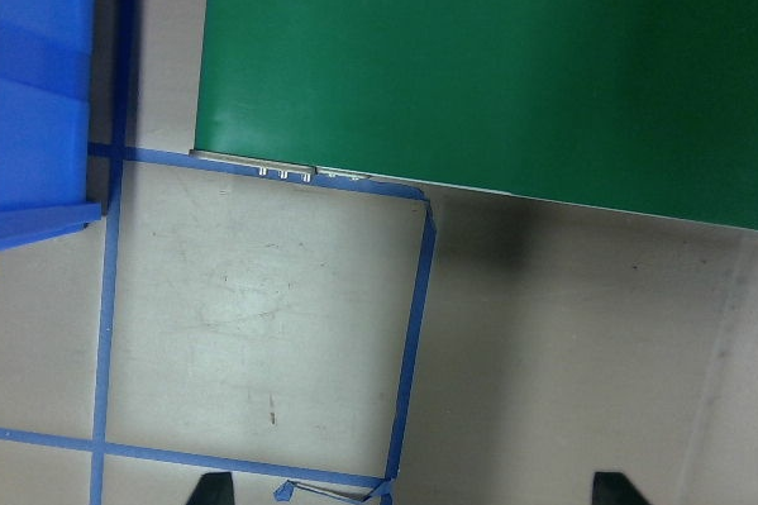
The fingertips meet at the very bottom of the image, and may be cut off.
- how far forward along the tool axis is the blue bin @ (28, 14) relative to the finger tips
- 199 mm in the pointing direction.
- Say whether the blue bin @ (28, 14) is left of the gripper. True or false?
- true
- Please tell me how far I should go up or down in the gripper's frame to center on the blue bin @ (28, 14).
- A correction of 186 mm up.
